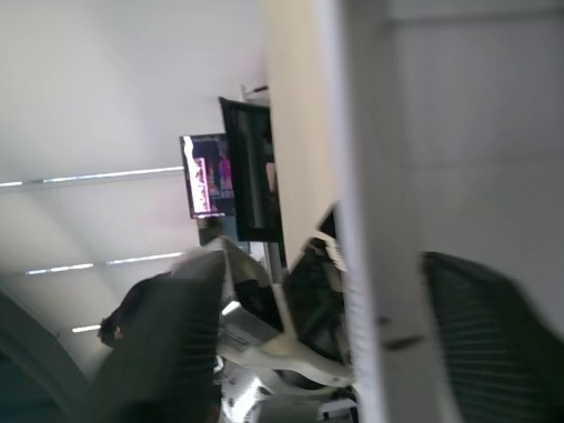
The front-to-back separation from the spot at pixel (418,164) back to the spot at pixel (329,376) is 118 mm.
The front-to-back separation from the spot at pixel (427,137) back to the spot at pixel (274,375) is 136 mm.
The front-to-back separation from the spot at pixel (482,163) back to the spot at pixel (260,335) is 87 mm.
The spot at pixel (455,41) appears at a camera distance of 111 mm.
